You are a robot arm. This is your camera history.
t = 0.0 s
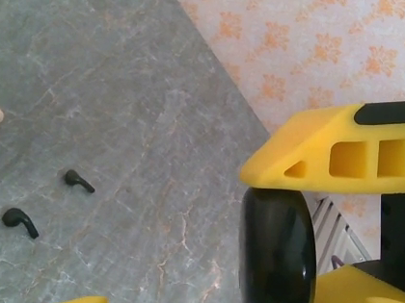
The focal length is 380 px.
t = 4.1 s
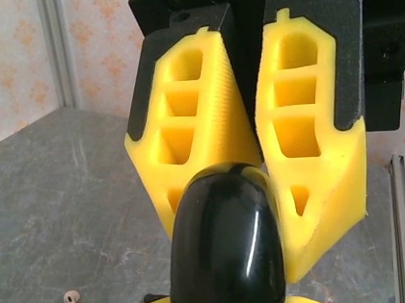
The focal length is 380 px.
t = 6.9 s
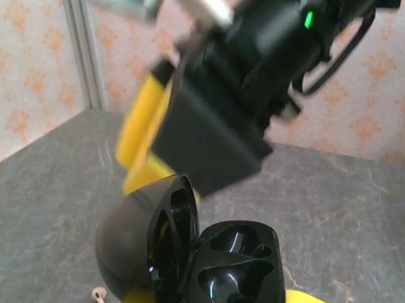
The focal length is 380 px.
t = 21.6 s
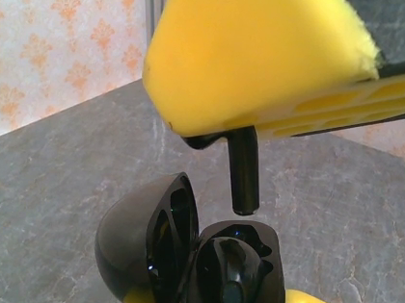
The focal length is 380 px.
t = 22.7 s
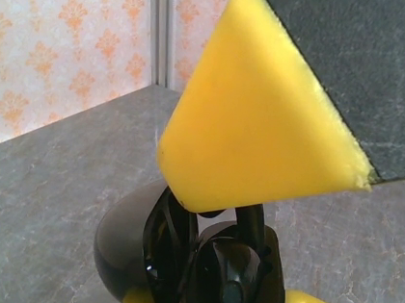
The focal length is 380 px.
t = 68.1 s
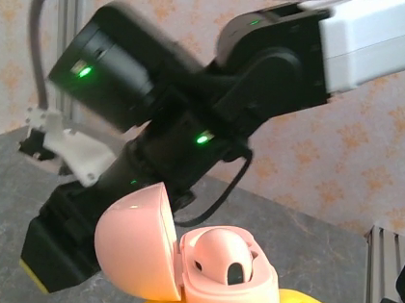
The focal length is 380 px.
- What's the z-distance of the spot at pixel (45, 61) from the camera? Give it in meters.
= 0.826
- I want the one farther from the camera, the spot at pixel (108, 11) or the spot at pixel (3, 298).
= spot at pixel (3, 298)
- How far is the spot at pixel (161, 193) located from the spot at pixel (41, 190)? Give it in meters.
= 0.574
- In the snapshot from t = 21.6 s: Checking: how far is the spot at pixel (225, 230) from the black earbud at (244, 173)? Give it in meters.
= 0.026
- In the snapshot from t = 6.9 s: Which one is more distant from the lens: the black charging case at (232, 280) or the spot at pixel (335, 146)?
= spot at pixel (335, 146)
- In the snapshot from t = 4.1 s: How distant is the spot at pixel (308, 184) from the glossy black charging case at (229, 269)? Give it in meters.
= 0.031
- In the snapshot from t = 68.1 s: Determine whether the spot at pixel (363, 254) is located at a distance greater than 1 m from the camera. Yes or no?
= No.
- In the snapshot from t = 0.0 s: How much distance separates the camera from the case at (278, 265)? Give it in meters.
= 0.097
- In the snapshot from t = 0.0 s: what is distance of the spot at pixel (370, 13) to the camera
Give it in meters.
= 0.607
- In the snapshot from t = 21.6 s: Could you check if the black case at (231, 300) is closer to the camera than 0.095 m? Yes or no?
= Yes.
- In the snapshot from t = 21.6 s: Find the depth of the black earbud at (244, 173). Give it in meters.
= 0.075
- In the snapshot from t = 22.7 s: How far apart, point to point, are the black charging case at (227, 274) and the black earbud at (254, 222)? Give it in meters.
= 0.014
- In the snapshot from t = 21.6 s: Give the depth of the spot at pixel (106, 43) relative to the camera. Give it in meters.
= 0.759
